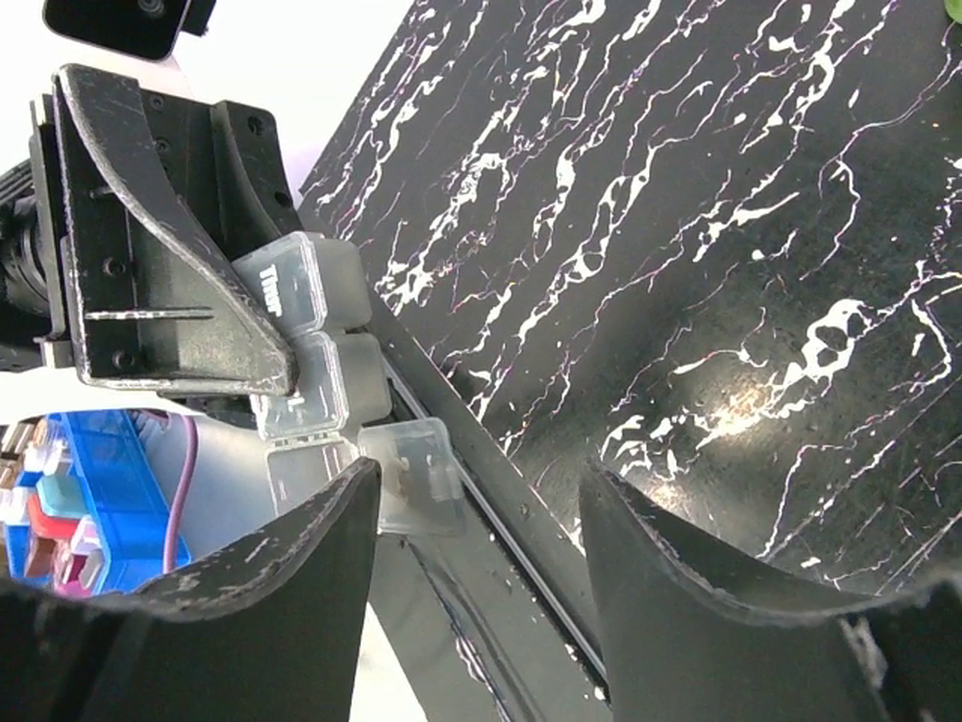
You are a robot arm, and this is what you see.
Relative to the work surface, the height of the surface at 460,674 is 0.0 inches.
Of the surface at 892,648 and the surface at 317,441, the surface at 317,441 is lower.
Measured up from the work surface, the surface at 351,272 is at 9.0 inches.
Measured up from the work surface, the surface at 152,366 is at 9.7 inches.
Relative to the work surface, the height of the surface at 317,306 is 9.3 inches.
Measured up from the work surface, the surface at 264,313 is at 9.5 inches.
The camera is 12.9 inches above the work surface.
